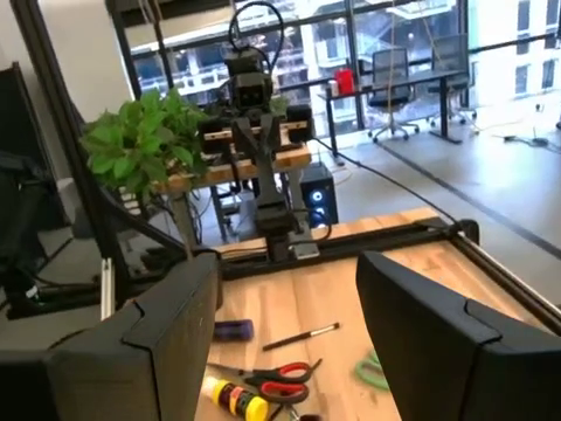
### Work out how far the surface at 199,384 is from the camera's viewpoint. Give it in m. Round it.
0.09

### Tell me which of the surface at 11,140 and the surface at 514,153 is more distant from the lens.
surface at 514,153

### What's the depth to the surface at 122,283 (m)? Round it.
0.82

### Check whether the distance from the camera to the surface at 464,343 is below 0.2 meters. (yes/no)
Yes.

